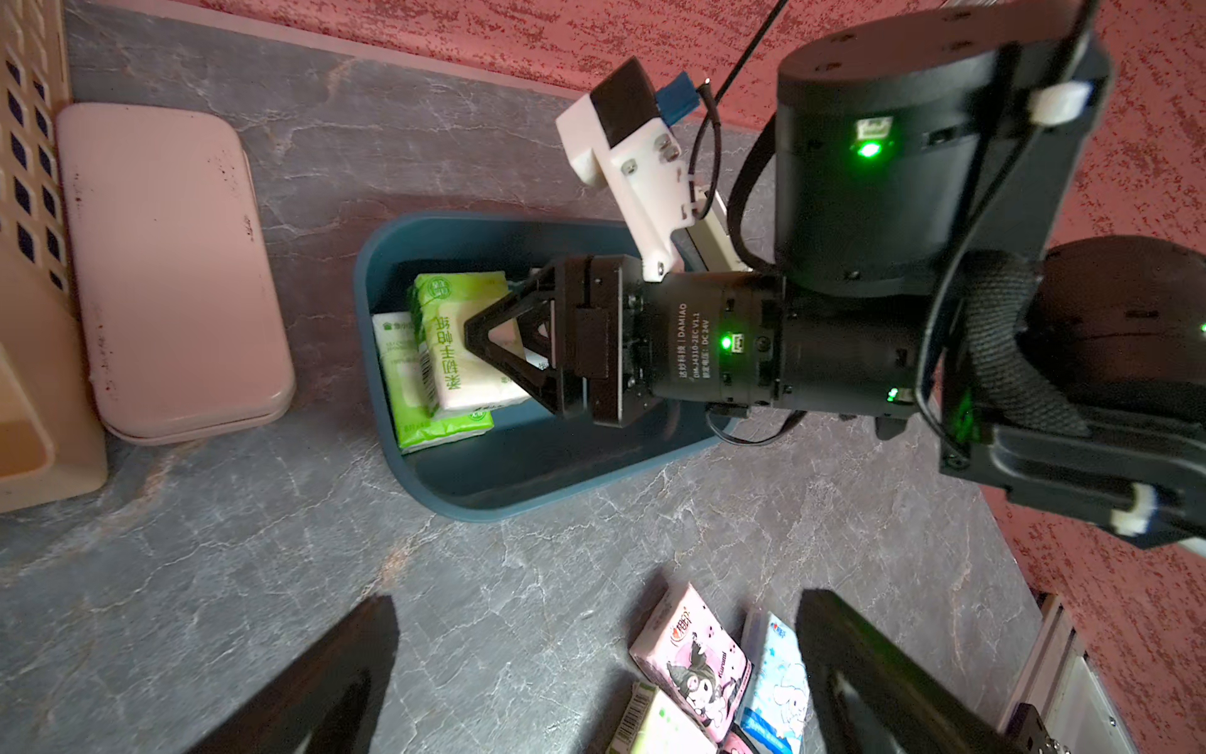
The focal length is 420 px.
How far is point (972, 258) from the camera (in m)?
0.120
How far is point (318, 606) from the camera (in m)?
0.210
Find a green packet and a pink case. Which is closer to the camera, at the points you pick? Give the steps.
Green packet: at (421, 433), depth: about 23.0 cm
Pink case: at (190, 367), depth: about 19.3 cm
Comparison: 19.3 < 23.0
Answer: pink case
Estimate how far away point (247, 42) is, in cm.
28.8
